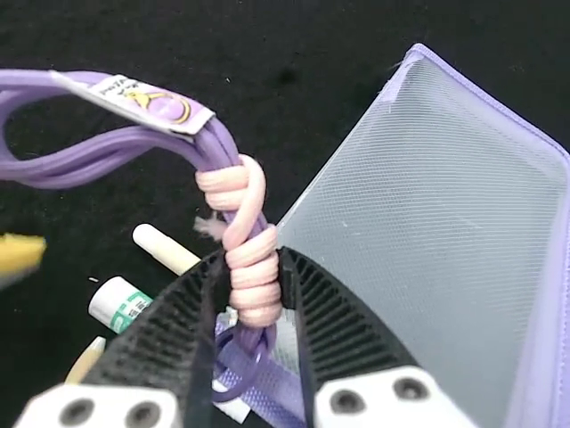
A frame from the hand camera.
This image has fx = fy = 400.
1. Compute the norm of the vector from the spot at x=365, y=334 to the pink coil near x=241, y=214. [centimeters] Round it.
5 centimeters
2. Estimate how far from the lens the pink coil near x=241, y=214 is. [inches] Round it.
4 inches
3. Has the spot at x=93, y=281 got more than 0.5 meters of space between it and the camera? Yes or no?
no
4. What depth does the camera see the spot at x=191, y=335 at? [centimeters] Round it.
9 centimeters
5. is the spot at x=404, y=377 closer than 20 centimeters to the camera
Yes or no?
yes
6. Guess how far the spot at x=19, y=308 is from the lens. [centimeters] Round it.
19 centimeters
